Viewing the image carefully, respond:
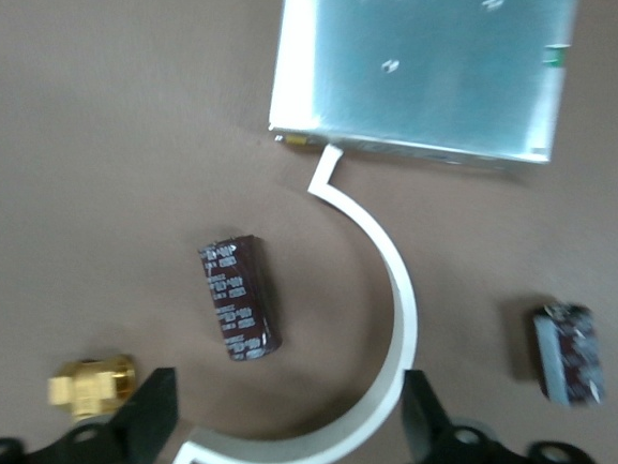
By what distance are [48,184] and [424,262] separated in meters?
0.215

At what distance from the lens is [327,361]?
23.8 cm

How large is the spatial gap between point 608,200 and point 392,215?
0.123 meters

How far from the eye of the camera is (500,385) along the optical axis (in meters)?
0.238

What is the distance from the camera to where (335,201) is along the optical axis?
209 millimetres

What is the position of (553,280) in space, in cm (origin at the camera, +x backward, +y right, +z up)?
(-23.4, 14.0, -2.8)

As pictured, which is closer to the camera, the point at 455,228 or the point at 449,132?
the point at 449,132

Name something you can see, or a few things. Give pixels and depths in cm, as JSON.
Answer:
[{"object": "silver metal plate", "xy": [431, 62], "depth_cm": 18.9}, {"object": "brass fitting", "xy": [93, 386], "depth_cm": 22.0}, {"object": "white curved bracket", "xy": [400, 318], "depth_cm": 22.0}]

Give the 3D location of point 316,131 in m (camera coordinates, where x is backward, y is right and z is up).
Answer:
(-0.193, 0.004, 0.047)

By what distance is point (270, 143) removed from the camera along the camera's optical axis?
0.756 ft

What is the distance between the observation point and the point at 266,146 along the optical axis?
9.07 inches

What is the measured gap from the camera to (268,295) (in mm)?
236

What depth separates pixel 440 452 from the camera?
0.099m

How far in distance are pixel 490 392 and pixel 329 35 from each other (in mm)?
213

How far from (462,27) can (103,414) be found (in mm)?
265

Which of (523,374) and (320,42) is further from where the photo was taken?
(523,374)

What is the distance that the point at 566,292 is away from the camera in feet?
0.770
